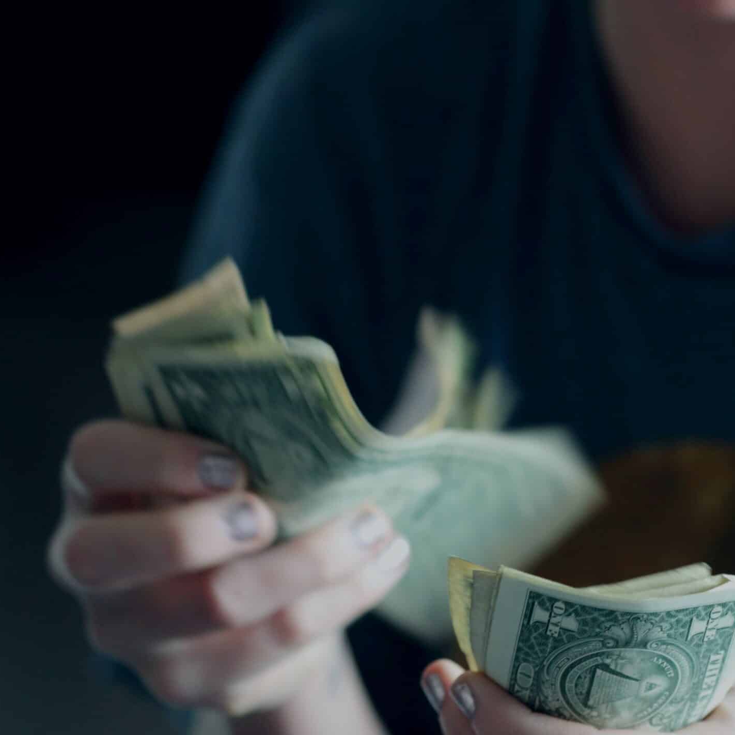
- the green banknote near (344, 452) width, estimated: 6.6 cm
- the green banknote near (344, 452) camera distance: 43.4 cm
